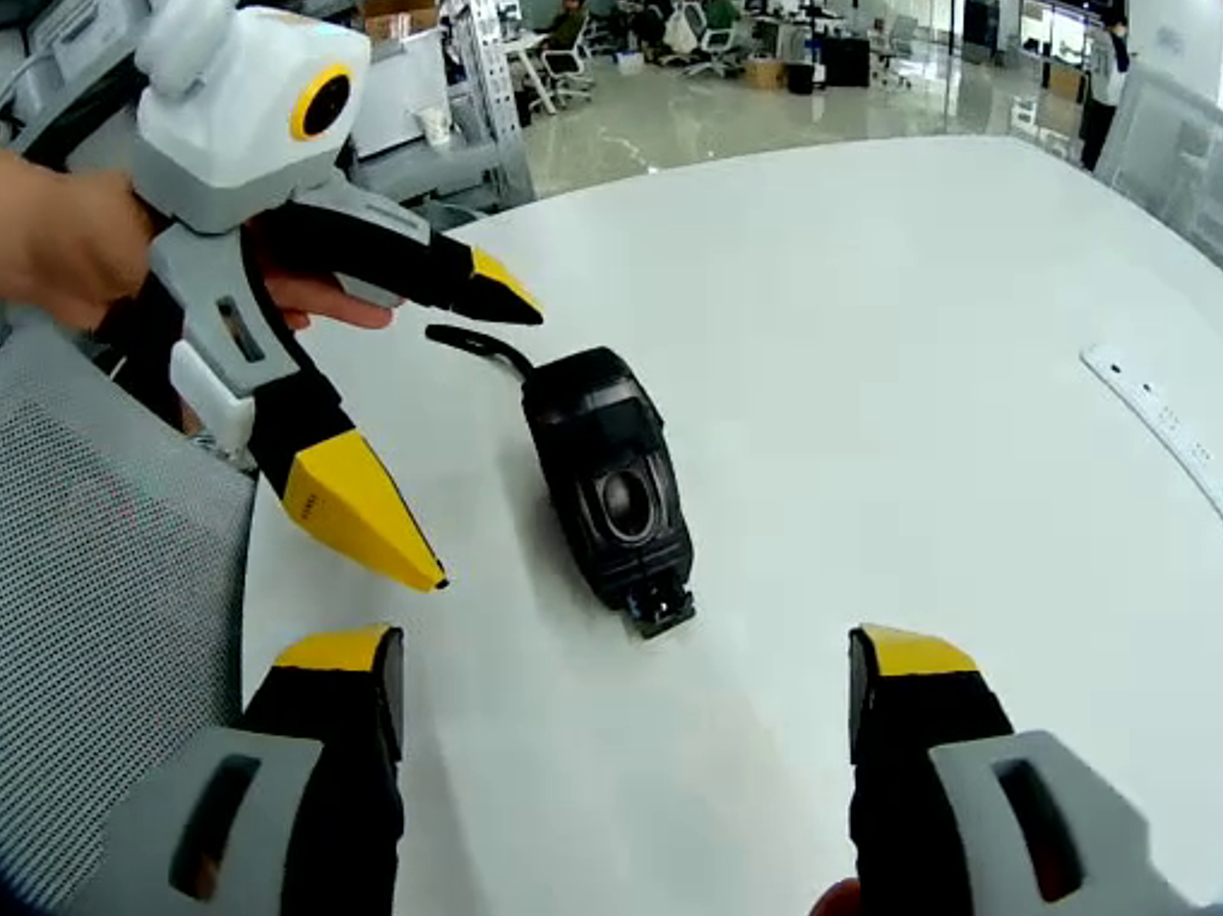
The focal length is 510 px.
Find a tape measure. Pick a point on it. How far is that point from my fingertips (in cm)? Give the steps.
Where the fingertips would meet: pixel (626, 628), depth ≈ 12.5 cm
Tape measure: pixel (604, 477), depth ≈ 17.6 cm
Forward = object depth - fingertip depth = 17.6 - 12.5 = 5.1 cm
Right of the fingertips ≈ -0.6 cm
Down from the fingertips ≈ -3.3 cm
Total distance = √(forward² + right² + down²) = √(5.1² + (-0.6)² + (-3.3)²) = 6.1 cm
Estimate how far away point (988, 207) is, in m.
0.430
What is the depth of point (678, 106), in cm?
366.7
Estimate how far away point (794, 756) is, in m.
0.147
